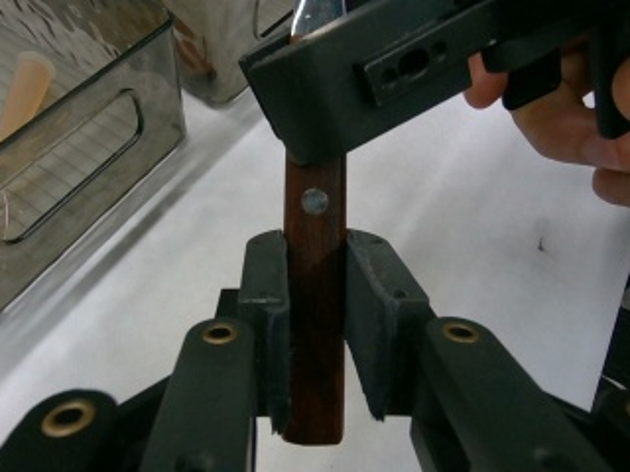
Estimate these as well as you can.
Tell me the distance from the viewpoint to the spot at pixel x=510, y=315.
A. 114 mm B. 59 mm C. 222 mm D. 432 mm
C.
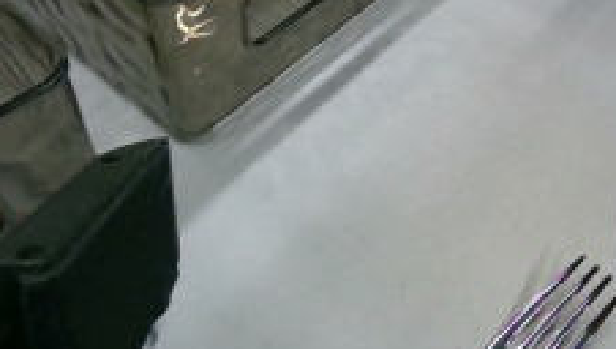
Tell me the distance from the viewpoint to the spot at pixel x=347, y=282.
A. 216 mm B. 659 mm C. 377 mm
A.
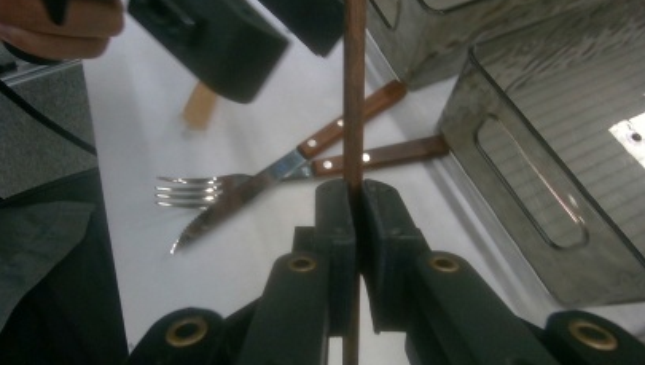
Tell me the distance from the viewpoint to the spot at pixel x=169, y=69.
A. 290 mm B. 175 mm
A.
